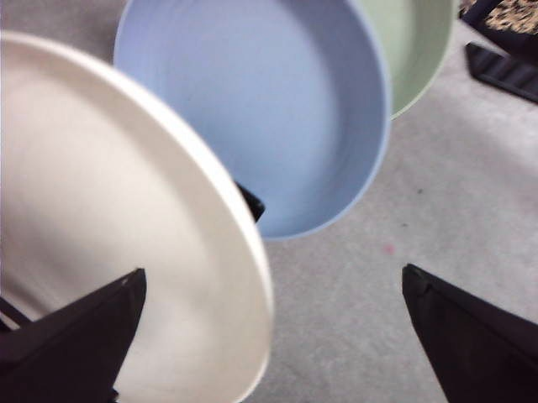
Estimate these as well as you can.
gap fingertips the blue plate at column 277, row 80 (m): 0.156
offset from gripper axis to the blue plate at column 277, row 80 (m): 0.001 right; 0.059 up
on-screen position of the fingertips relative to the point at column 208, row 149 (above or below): below
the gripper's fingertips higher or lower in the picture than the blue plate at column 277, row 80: lower
